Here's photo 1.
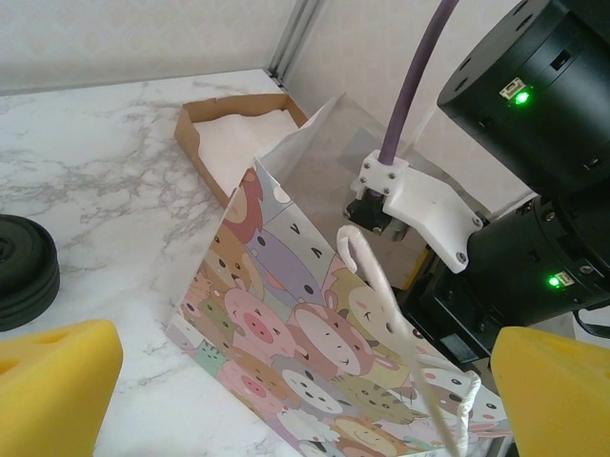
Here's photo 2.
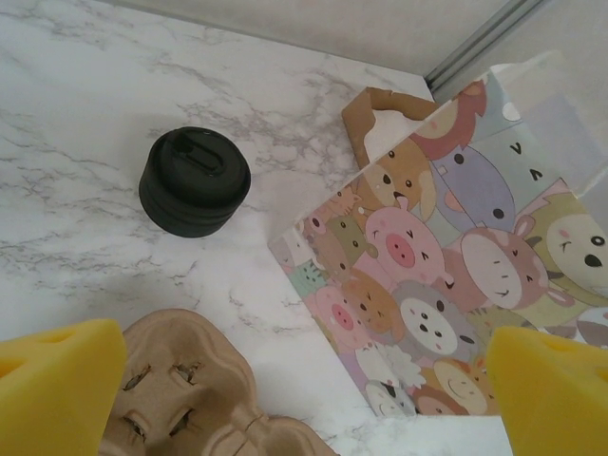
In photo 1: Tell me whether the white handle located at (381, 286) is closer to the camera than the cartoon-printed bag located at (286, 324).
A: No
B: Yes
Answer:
B
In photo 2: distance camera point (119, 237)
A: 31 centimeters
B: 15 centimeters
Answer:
A
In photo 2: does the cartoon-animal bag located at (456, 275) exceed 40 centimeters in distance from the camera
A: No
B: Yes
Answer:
A
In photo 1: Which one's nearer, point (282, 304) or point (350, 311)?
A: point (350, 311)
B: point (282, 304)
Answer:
A
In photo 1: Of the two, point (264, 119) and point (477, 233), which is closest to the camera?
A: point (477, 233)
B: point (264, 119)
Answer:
A
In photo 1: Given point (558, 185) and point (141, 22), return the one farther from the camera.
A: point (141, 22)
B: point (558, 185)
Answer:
A
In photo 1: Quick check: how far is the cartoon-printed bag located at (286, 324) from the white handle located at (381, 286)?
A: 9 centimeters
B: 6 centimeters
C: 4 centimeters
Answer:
A
